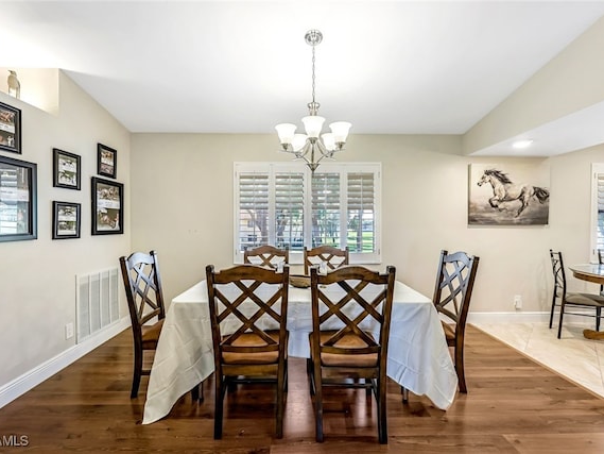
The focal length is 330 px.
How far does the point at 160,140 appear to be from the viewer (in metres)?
4.09

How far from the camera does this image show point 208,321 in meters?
2.18

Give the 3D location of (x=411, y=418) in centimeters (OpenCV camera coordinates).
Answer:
(73, 127, 219)

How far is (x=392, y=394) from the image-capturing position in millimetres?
2500

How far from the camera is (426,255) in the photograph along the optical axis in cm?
423

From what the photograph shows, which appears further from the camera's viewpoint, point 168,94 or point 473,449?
point 168,94

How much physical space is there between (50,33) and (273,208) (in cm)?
260

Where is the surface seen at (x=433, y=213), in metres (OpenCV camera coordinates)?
(1.68, -0.18, 4.23)

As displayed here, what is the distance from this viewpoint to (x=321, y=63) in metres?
2.83

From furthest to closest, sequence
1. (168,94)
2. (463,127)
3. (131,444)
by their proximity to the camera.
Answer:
1. (463,127)
2. (168,94)
3. (131,444)

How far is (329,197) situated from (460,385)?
7.90 feet

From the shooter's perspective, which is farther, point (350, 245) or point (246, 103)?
point (350, 245)

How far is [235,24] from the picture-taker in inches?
95.9

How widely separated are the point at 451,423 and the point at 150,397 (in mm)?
1956

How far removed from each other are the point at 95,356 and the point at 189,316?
169 cm

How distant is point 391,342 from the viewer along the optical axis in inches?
89.1

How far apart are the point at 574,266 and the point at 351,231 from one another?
2.56 metres

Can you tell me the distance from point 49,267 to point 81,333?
2.54ft

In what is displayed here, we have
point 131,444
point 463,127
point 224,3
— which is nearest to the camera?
point 131,444

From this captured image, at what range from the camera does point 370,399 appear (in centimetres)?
240

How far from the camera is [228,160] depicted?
4121 mm

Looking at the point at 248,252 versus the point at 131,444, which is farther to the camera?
the point at 248,252

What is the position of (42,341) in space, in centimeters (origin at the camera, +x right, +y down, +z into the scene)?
(-214, 94, 265)
